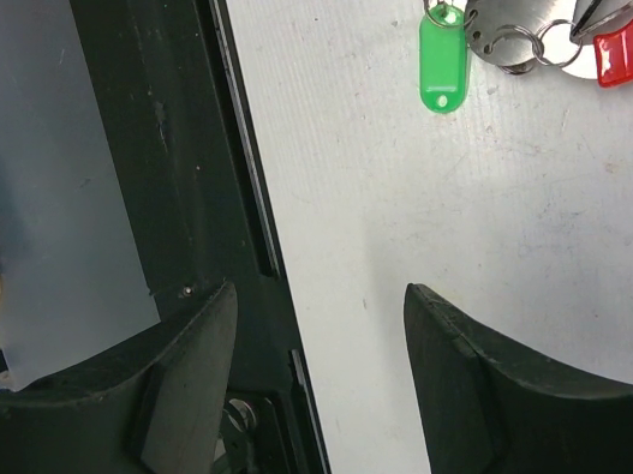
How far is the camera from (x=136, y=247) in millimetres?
408

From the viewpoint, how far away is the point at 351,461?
1.075ft

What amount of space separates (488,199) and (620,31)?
8.8 cm

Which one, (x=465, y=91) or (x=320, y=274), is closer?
(x=465, y=91)

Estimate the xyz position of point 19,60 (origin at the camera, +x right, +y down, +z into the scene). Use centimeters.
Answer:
(-27.6, -16.4, 44.1)

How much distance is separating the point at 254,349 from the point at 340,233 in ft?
0.42

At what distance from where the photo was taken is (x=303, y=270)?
309mm

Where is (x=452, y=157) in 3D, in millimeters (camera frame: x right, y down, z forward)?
(68, -40, 235)

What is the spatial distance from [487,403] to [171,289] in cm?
35.3

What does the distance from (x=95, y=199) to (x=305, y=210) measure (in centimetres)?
23.2

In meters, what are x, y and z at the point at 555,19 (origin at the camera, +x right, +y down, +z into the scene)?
(0.098, -0.089, 0.188)

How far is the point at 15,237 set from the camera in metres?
0.54

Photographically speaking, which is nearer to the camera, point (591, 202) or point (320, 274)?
point (591, 202)

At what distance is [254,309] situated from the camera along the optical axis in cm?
34.7

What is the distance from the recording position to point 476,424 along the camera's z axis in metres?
0.08

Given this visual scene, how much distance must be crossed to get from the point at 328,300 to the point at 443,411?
20.3 cm

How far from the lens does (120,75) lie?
0.36m

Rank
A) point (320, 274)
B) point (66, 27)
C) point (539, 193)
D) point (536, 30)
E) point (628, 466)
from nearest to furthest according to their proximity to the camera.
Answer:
point (628, 466) < point (536, 30) < point (539, 193) < point (320, 274) < point (66, 27)

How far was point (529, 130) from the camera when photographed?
21.2 centimetres

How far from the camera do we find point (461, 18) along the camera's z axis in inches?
8.25

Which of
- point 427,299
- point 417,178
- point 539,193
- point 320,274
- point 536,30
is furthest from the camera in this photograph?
point 320,274

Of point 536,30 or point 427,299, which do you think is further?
point 536,30

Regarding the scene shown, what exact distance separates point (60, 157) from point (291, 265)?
0.27m
